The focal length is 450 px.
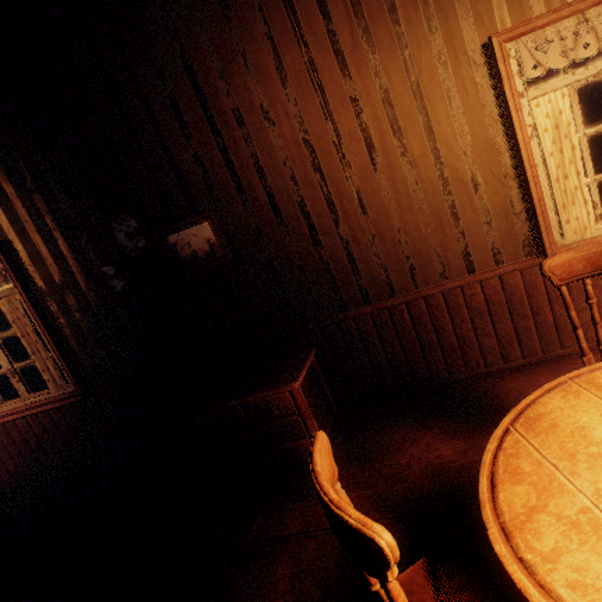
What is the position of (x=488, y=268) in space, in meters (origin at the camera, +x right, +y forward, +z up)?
(1.49, 3.38, 0.26)

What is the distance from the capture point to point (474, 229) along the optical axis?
331cm

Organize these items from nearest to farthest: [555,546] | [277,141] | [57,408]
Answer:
[555,546]
[277,141]
[57,408]

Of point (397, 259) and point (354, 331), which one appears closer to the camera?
point (397, 259)

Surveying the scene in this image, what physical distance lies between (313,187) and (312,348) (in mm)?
1339

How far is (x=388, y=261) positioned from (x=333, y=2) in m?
1.91

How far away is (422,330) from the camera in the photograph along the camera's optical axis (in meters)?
3.66

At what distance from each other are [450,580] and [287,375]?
6.78 ft

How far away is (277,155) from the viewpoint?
3.50 m

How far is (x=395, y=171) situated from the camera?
331 centimetres

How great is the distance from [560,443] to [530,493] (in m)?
0.26

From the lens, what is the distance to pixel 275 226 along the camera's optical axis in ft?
12.2

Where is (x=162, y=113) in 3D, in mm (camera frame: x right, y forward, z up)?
(-1068, 3626, 1488)

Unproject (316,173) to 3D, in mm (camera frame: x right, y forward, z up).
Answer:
(137, 3476, 1004)

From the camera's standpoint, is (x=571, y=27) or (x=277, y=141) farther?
(x=277, y=141)

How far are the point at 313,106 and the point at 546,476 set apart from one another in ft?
9.38

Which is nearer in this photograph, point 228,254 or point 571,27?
point 571,27

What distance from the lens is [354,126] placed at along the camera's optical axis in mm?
3279

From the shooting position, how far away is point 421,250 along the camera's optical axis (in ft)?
11.4

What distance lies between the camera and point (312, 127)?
11.0ft

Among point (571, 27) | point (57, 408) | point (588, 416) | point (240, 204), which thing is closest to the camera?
point (588, 416)

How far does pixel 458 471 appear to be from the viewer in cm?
279

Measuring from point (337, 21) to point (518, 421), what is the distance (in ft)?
9.37
